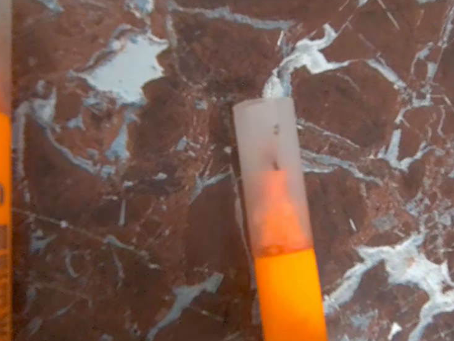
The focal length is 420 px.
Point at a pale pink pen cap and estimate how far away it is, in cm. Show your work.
Pixel: (279, 198)
Edges: (242, 179), (302, 171)
Span in pixels = √((302 - 242)² + (179 - 171)²) = 61 px
Physical span ≈ 1.5 cm
Distance from the camera = focal length · physical span / span in pixels = 420 · 1.5 / 61 = 10.3 cm
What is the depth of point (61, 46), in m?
0.10
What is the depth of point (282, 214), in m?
0.10
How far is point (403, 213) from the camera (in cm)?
12.3
